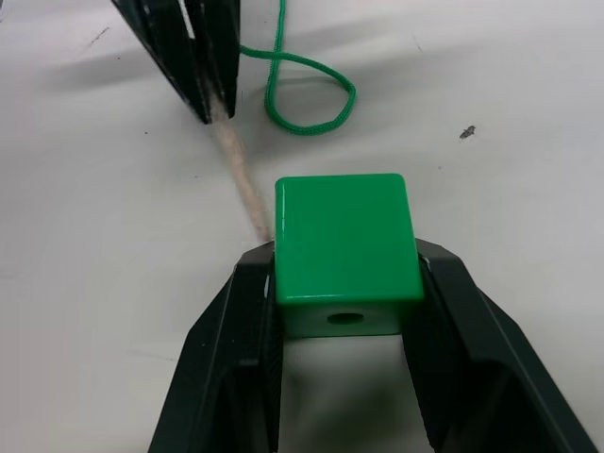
Which is closer to the camera if you compare the green block located at x=344, y=241 and pixel x=141, y=339? -> the green block located at x=344, y=241
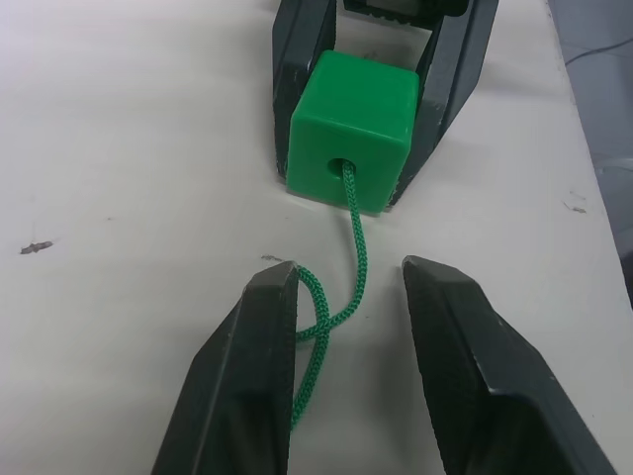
Which is closer to the camera if you compare the green block located at x=354, y=130 and pixel x=326, y=233? -> the green block located at x=354, y=130
